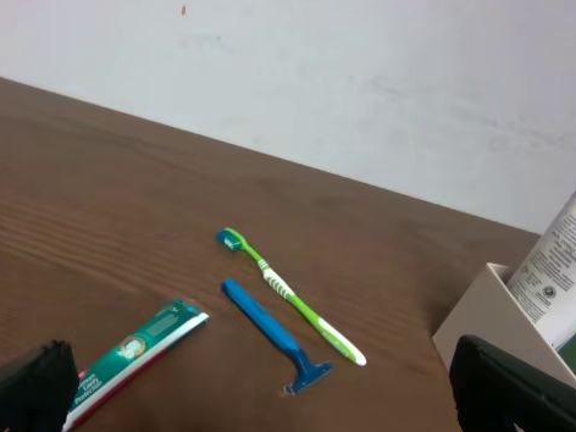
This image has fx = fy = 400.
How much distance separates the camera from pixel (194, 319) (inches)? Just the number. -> 11.6
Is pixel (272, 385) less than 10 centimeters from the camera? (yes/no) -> No
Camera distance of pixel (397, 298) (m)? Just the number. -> 0.409
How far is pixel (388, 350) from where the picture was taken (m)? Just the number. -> 0.344
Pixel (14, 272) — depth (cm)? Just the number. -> 29.1
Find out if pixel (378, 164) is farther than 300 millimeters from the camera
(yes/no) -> Yes
